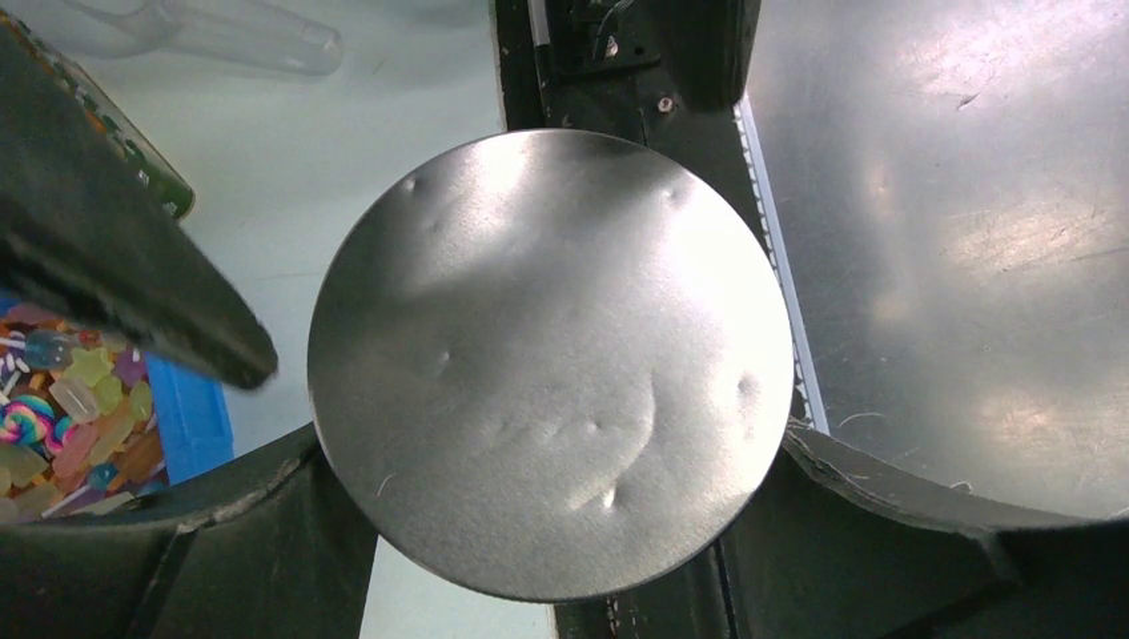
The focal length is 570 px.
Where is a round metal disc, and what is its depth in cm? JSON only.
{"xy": [550, 338], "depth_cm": 9.5}
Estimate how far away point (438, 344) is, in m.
0.094
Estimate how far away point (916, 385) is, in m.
0.309
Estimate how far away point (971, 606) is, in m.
0.054
